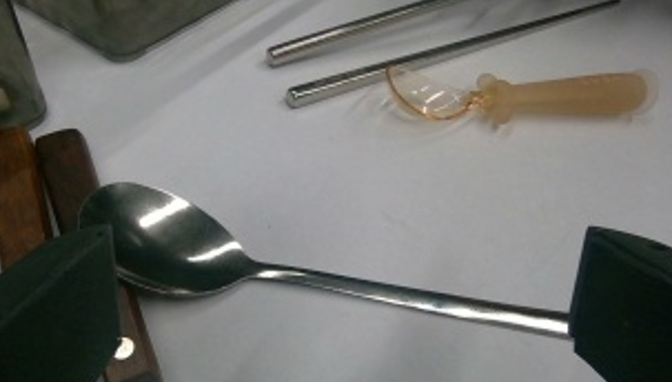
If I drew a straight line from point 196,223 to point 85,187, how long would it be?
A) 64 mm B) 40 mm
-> B
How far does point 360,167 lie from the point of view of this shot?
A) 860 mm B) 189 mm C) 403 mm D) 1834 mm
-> B
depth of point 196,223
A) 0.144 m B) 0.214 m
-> A
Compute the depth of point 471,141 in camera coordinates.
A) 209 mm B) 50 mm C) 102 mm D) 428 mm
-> A
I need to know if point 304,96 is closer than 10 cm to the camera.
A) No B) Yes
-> A
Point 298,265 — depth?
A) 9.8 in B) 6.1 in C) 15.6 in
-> B
